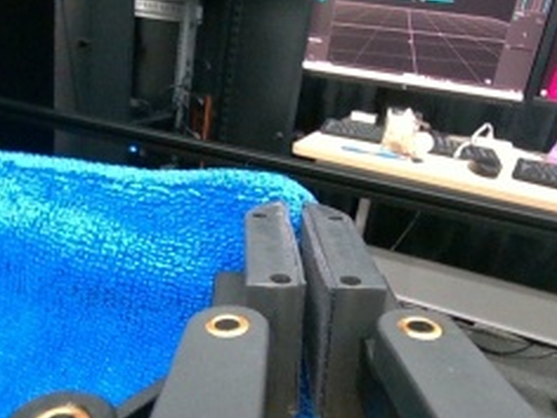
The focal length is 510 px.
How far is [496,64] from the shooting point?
4.421ft

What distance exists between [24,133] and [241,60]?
80.1 centimetres

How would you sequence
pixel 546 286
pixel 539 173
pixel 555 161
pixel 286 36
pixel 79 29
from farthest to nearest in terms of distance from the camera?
pixel 546 286 > pixel 286 36 > pixel 79 29 > pixel 555 161 > pixel 539 173

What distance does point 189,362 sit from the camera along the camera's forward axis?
6.3 centimetres

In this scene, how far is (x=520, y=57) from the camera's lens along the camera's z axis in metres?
1.334

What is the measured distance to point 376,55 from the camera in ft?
4.567

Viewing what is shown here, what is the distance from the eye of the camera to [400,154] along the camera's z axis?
116.6cm

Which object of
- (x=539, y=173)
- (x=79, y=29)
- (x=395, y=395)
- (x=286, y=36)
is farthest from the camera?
(x=286, y=36)

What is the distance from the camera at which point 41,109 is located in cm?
117.4

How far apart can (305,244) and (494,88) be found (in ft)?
4.635

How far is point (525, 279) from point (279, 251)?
76.28 inches

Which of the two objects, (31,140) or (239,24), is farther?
(239,24)

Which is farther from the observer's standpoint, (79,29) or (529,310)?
(529,310)

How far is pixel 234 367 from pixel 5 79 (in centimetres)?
143.3

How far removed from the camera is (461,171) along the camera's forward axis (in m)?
1.125

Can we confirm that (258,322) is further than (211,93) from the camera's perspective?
No

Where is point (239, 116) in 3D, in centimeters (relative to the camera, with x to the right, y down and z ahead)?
(-14.0, -32.2, 181.4)

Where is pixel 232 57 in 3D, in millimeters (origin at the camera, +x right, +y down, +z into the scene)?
(-169, -544, 1866)

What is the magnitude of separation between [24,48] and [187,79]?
2.482 ft

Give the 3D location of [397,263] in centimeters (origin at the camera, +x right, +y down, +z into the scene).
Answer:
(35.7, 16.5, 156.5)

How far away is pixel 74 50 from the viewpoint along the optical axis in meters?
1.360

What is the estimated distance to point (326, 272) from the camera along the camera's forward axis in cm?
8.3

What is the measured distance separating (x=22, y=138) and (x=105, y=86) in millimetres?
262
